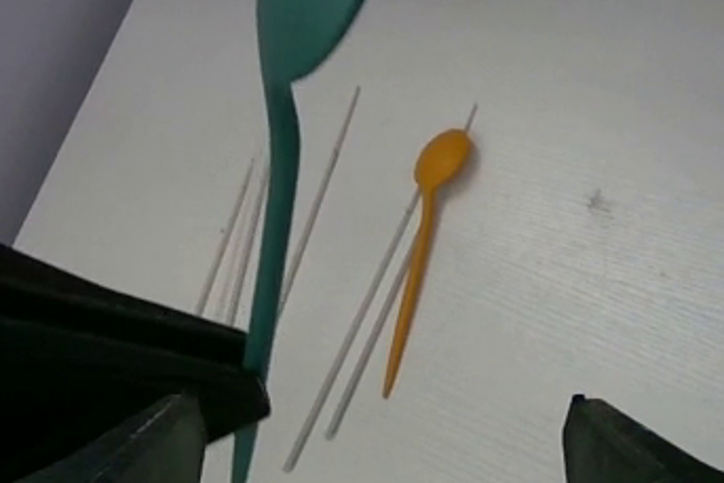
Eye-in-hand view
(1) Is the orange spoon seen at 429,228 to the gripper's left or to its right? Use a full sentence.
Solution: The lateral correction needed for the orange spoon seen at 429,228 is to the right.
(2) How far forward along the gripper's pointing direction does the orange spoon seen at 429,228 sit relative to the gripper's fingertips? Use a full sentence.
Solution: Along where the gripper points, the separation between its tips and the orange spoon seen at 429,228 is 296 mm.
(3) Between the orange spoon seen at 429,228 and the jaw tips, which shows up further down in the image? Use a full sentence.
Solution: The jaw tips are further down in the image.
